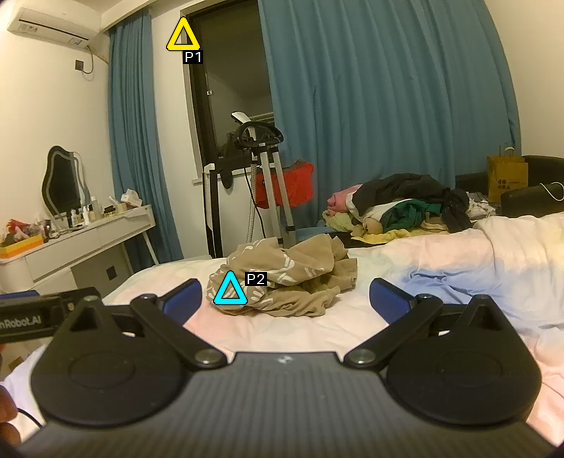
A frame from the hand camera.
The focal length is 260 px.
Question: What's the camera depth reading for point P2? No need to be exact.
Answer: The distance between the camera and point P2 comes out to 42 centimeters.

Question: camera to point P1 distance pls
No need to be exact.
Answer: The distance between the camera and point P1 comes out to 156 centimeters.

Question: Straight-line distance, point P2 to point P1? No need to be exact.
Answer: Between point P2 and point P1, the distance is 207 centimeters.

